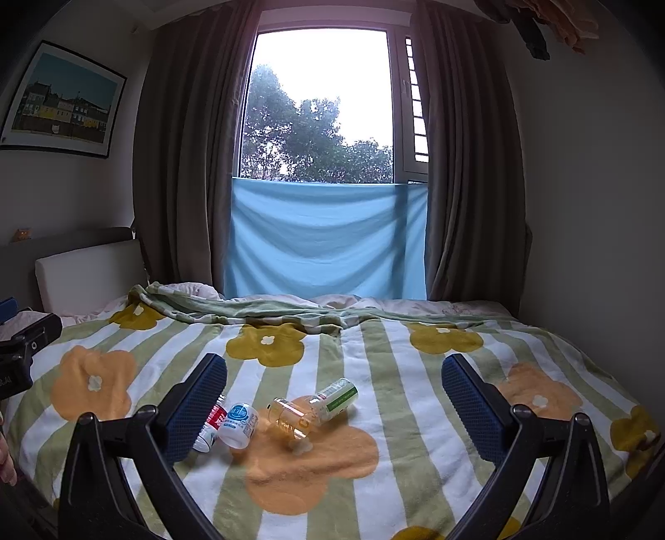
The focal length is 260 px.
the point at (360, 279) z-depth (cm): 136.0
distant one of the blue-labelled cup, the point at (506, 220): point at (506, 220)
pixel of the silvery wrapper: not found
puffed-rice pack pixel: puffed-rice pack not visible
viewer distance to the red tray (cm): no red tray in view
